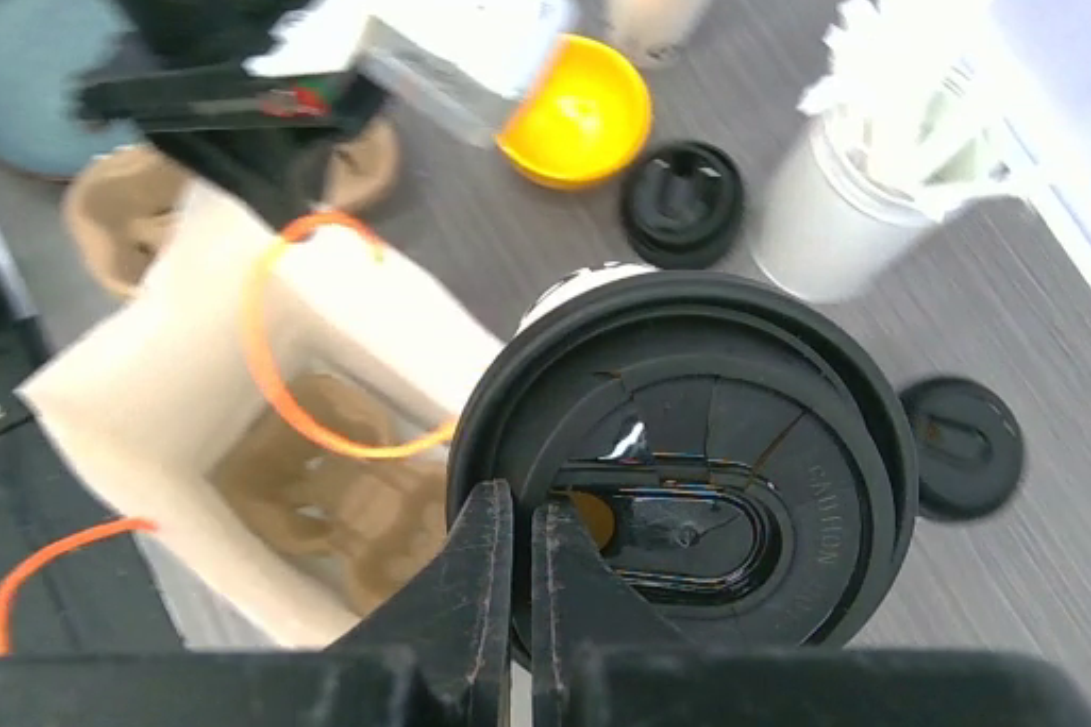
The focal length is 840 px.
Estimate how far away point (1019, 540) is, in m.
0.59
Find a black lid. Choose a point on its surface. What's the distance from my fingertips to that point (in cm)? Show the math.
Where the fingertips would meet: pixel (523, 505), depth ≈ 14.9 cm
Black lid: pixel (685, 192), depth ≈ 58.1 cm
Ahead = object depth − fingertip depth = 58.1 − 14.9 = 43.2 cm
Right of the fingertips ≈ 10.5 cm
Down from the fingertips ≈ -16.7 cm
Distance = √(ahead² + right² + down²) = √(43.2² + 10.5² + (-16.7)²) = 47.5 cm
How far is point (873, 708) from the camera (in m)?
0.03
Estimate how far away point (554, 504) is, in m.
0.13
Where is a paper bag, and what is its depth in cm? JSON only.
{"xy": [149, 404], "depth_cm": 35.1}
